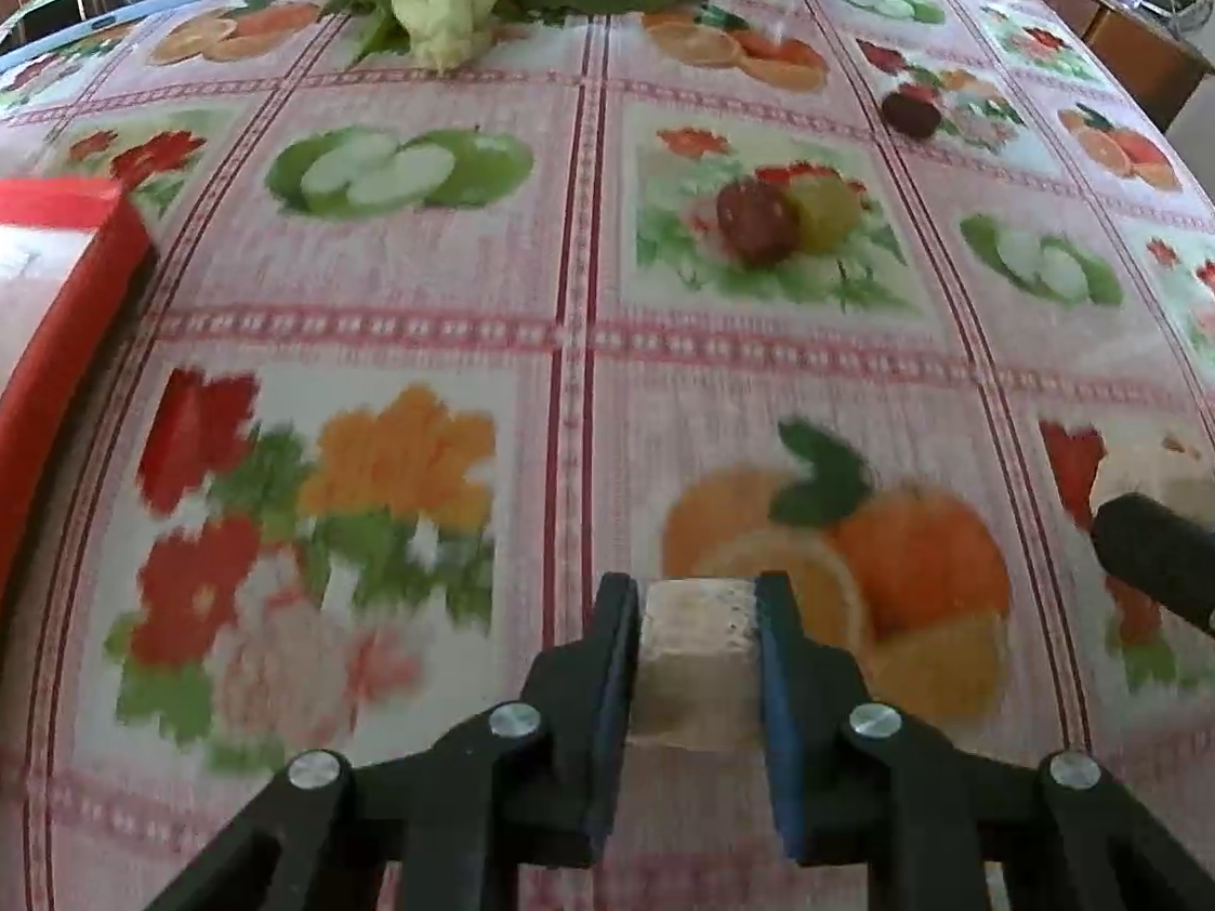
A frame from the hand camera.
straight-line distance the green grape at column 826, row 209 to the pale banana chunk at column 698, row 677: 13.8 cm.
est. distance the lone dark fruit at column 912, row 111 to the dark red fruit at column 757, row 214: 12.7 cm.
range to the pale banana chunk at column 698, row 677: 10.1 cm.
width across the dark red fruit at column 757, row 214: 2.4 cm.
